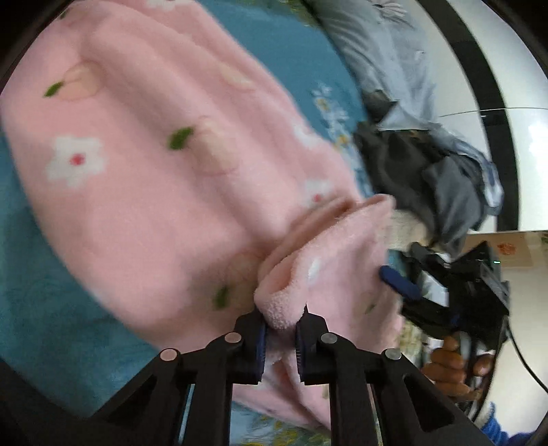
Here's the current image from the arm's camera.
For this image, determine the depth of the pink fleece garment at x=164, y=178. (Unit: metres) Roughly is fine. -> 0.11
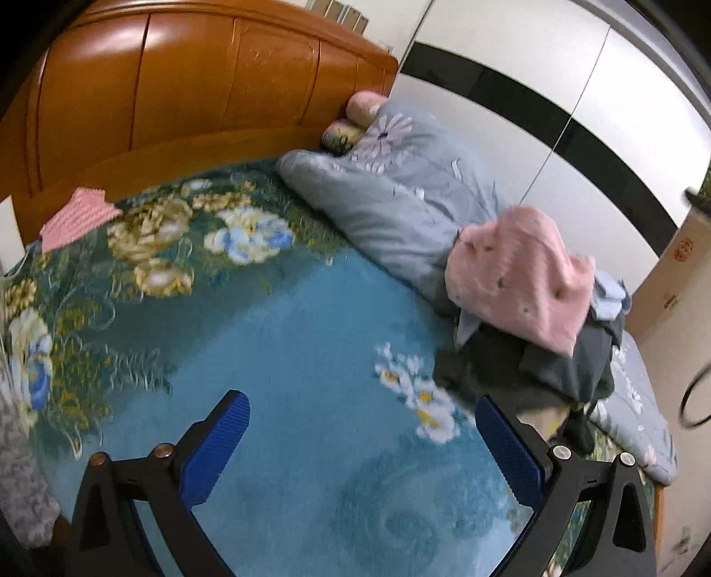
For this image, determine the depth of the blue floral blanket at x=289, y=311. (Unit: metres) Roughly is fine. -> 0.43
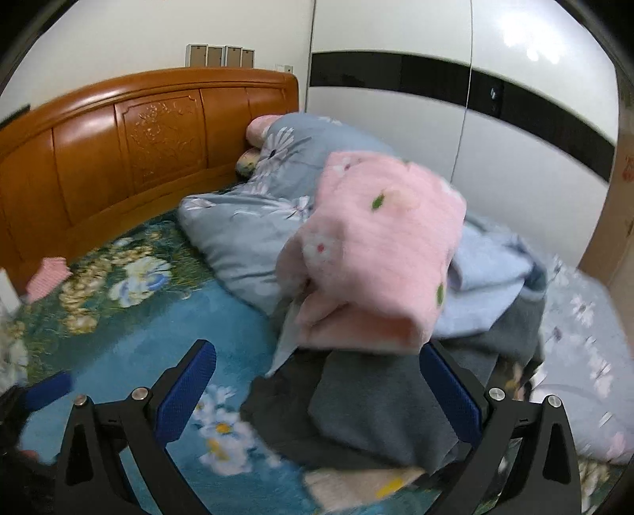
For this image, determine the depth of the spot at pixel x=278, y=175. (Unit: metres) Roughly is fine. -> 0.77
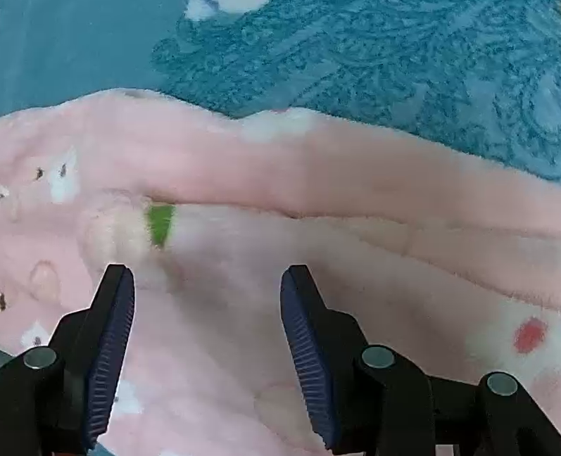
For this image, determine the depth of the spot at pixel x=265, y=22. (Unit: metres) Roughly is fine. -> 0.18
